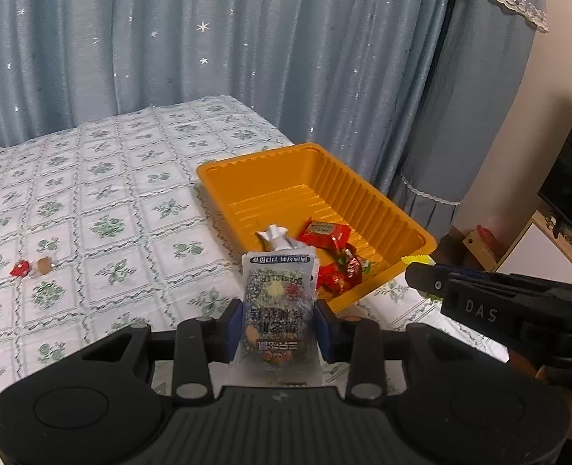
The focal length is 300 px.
Question: Estimate the distance from the camera to the floral tablecloth @ (87,204).
A: 27.5 cm
B: 39.9 cm
C: 57.9 cm
D: 19.0 cm
Answer: B

Question: Next: point (415,418) or the orange tray @ (383,204), which is closer to the camera?
A: the orange tray @ (383,204)
B: point (415,418)
Answer: B

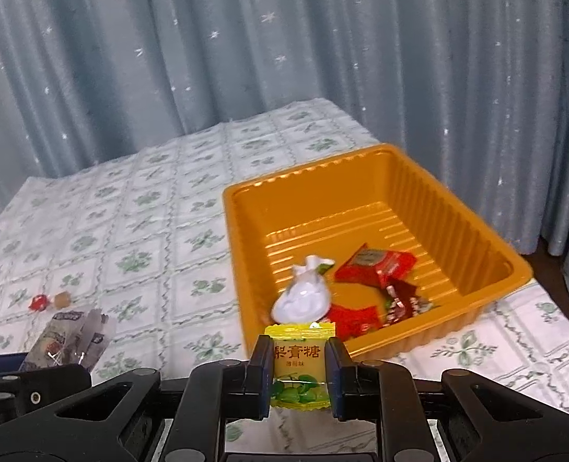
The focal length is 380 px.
Question: Estimate the distance from the camera to the orange tray @ (498,257).
A: 27.6 cm
B: 45.0 cm
C: 16.9 cm
Answer: A

Question: Next: point (193,31) or the small yellow candy packet @ (299,362), which is closer to the camera?
A: point (193,31)
B: the small yellow candy packet @ (299,362)
Answer: B

